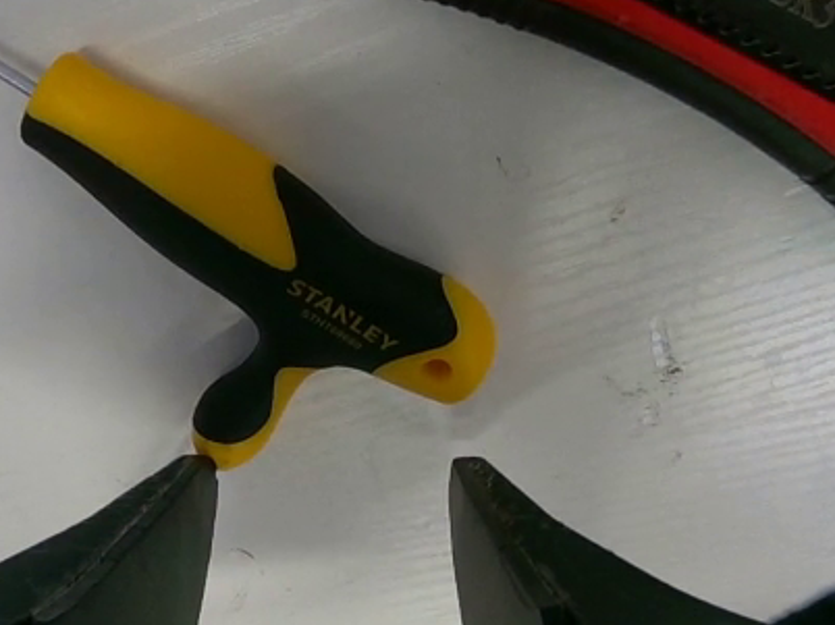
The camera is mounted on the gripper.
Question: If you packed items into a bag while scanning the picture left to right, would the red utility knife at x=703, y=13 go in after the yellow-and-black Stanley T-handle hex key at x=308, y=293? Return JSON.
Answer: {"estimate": "yes"}

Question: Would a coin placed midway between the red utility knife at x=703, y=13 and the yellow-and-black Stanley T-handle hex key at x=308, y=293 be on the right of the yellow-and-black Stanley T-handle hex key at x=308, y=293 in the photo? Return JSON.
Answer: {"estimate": "yes"}

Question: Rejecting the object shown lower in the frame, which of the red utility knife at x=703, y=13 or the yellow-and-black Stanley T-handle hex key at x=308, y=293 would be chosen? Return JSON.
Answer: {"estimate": "the red utility knife"}

